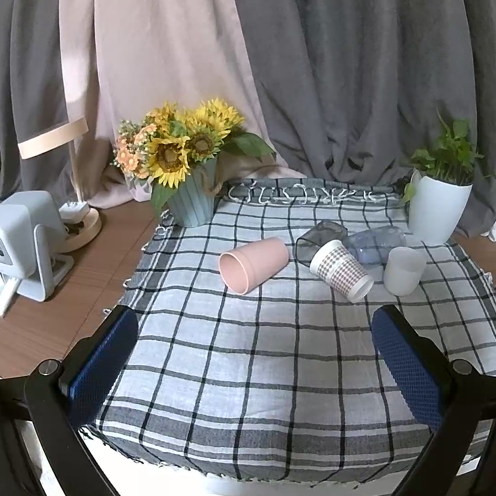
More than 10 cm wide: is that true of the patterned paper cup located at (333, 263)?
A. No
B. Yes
A

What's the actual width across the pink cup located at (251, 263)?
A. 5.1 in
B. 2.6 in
B

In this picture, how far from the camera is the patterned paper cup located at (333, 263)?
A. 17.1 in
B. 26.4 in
A

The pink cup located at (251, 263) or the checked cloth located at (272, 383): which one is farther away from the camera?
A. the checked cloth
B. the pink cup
B

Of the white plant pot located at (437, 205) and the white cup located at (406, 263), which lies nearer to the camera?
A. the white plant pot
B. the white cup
B

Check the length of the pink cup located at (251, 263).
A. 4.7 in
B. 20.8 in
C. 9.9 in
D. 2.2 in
A

